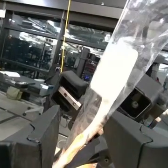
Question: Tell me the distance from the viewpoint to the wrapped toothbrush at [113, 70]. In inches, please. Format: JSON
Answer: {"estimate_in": 3.2}

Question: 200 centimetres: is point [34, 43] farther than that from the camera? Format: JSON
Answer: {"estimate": true}

